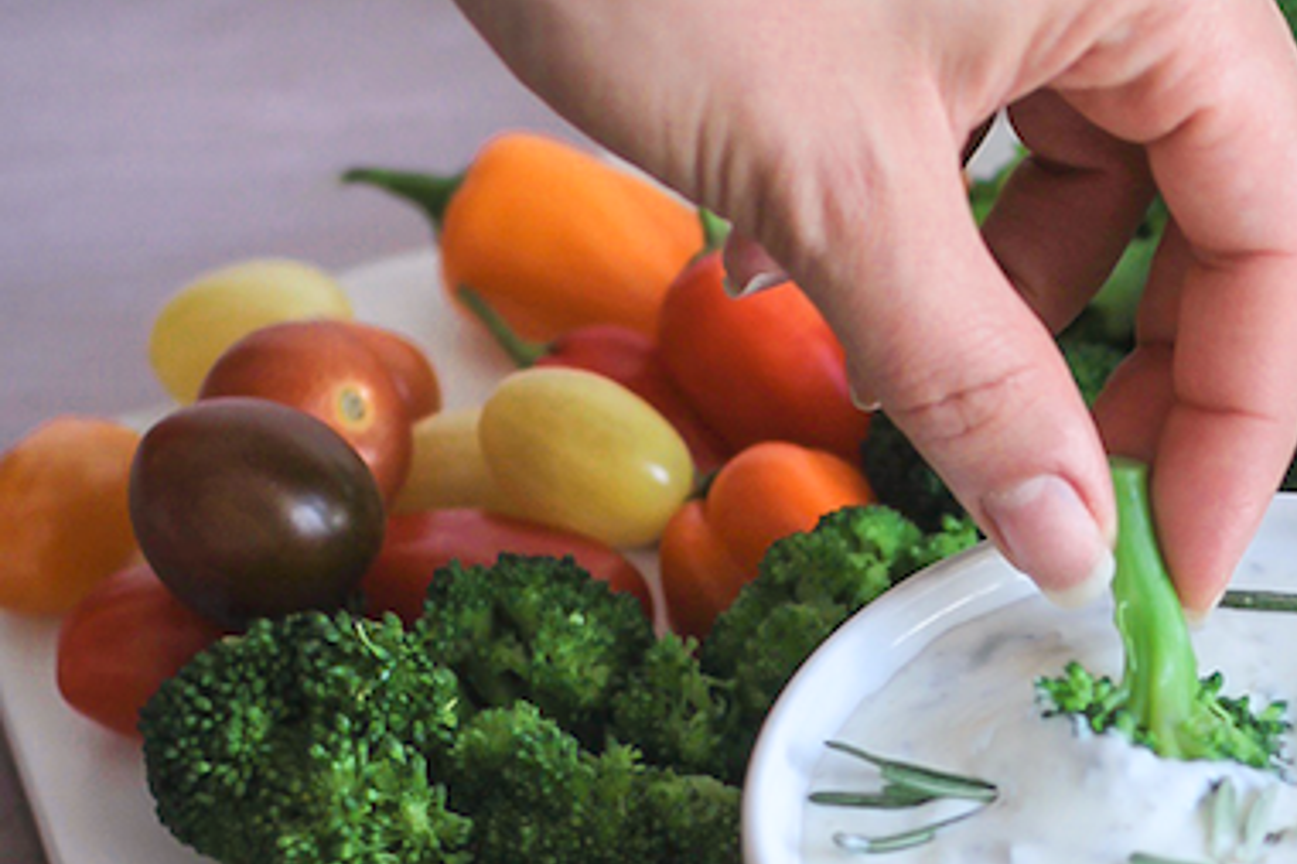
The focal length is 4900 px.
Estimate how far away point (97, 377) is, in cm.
69.9
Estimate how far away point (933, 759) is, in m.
0.522
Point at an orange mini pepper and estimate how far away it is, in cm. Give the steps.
Pixel: (551, 233)
Edges: (346, 179), (684, 264)
Size in the image = sqrt((684 - 346)**2 + (264 - 179)**2) = 349 px
True size ~ 4.7 cm
Distance from the camera = focal length * true size / size in the image = 4900 * 4.7 / 349 = 66.0 cm
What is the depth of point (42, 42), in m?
0.793
